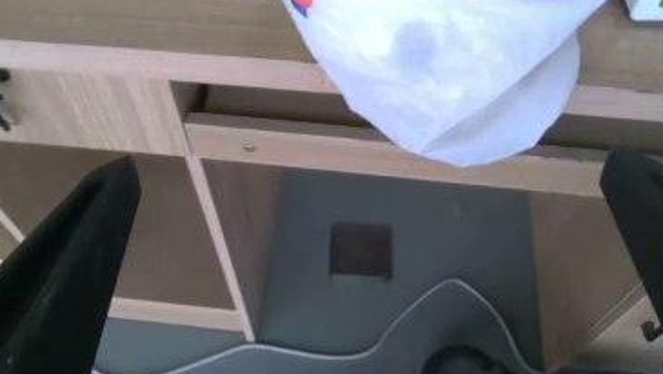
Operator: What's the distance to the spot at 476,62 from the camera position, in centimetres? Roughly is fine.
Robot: 35 cm.
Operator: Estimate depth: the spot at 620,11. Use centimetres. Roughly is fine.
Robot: 46 cm.
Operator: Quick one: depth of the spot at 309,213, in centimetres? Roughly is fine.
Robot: 117 cm.
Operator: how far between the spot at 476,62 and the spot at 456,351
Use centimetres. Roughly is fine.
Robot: 76 cm.
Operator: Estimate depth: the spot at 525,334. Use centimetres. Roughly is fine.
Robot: 104 cm.
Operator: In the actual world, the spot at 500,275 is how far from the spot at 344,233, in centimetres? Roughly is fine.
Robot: 30 cm.
